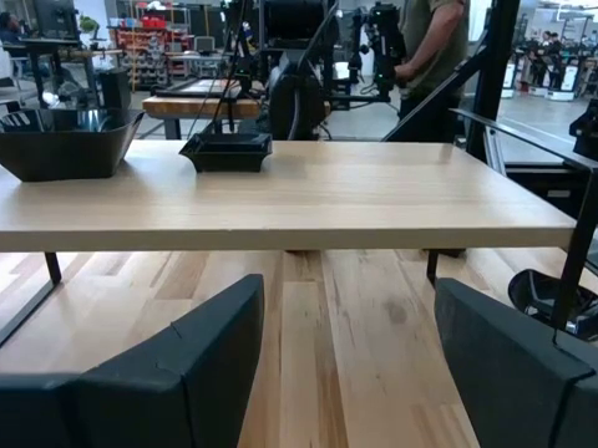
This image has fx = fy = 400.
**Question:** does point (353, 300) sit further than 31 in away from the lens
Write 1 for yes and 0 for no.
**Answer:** 0

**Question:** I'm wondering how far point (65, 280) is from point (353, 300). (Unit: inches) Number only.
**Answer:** 11.8

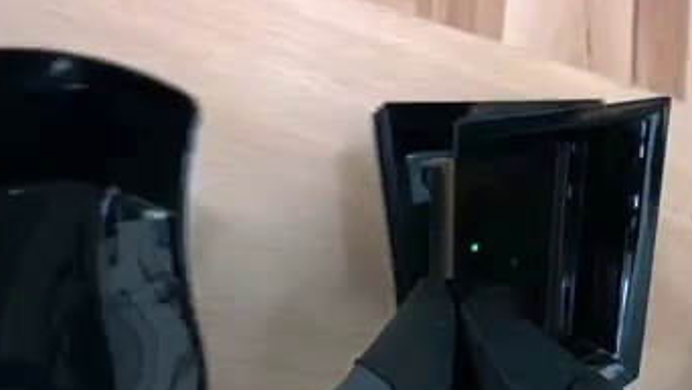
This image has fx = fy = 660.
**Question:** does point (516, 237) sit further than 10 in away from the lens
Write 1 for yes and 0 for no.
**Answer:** 0

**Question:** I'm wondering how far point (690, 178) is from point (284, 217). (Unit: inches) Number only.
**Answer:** 5.4

